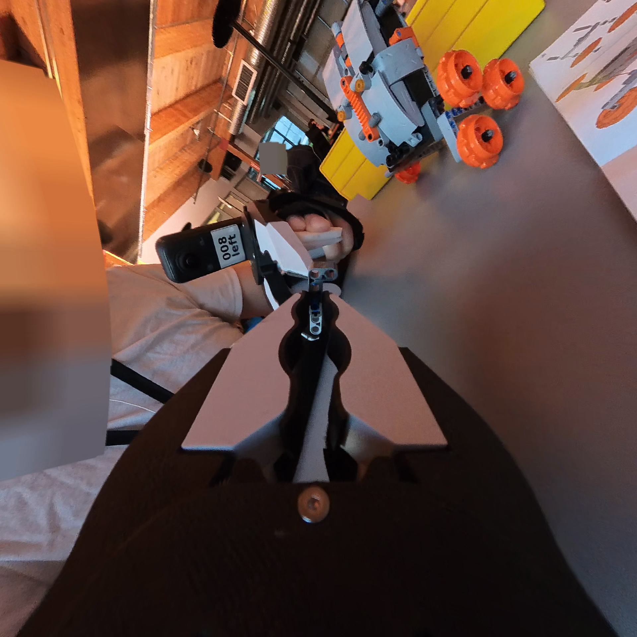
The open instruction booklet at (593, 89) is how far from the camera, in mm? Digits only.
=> 144
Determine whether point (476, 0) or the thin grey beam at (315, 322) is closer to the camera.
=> thin grey beam at (315, 322)
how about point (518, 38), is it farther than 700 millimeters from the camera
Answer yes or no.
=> no
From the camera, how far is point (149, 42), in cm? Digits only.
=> 224.8
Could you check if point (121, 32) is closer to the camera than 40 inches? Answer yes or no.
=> no
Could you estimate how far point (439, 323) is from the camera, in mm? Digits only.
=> 172
